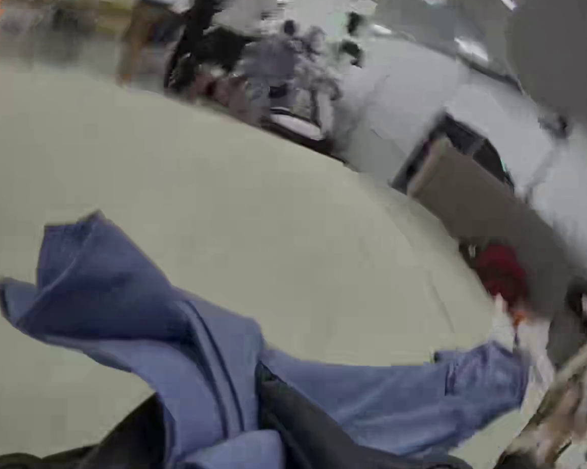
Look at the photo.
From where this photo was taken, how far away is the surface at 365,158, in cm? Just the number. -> 336.3
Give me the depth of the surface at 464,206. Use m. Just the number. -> 1.203
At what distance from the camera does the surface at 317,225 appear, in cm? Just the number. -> 59.1
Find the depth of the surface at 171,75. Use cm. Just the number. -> 251.4
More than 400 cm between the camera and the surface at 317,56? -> No.
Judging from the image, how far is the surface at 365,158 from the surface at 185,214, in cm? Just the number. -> 325.9
